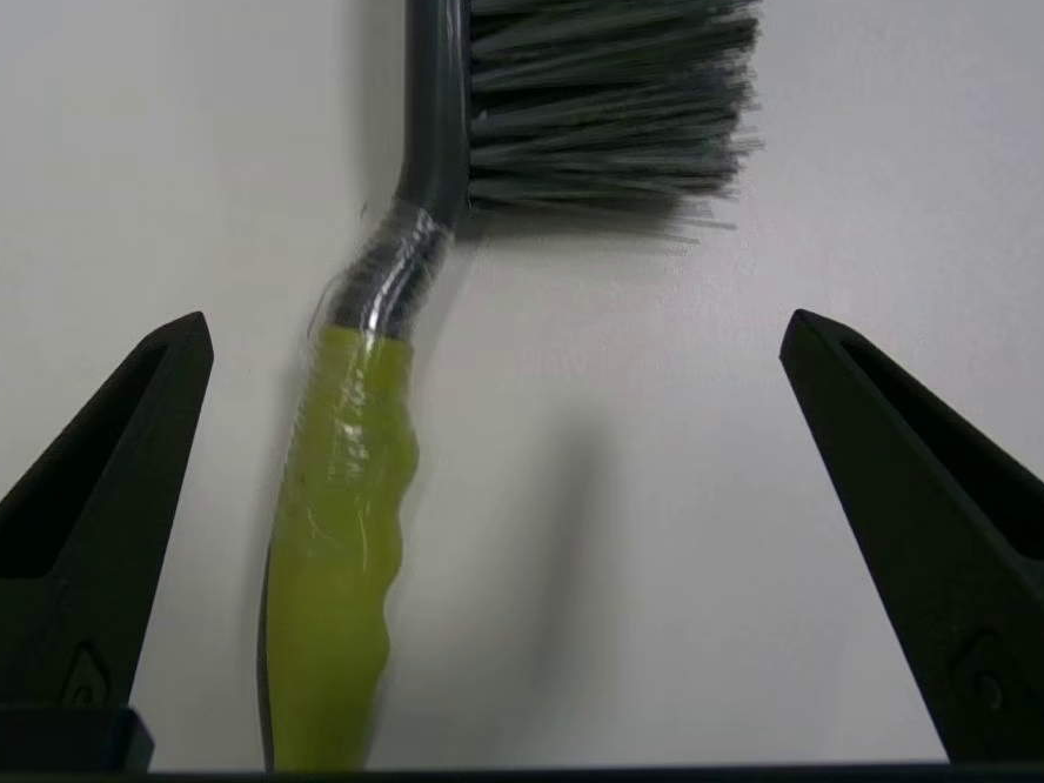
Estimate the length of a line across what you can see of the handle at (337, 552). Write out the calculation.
Physical span ≈ 2.7 cm
Opposite edges: (270, 542), (399, 562)
Span in the image = √((399 − 270)² + (562 − 542)²) = 131 px
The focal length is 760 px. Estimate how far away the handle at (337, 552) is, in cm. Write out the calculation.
Distance from the camera = focal length × physical span ÷ span in the image = 760 × 2.7 ÷ 131 = 15.7 cm
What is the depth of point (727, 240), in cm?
18.6
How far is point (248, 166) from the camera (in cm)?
19.1
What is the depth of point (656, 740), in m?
0.176
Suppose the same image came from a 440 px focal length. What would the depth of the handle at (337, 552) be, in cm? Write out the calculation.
Distance from the camera = focal length × physical span ÷ span in the image = 440 × 2.7 ÷ 131 = 9.1 cm
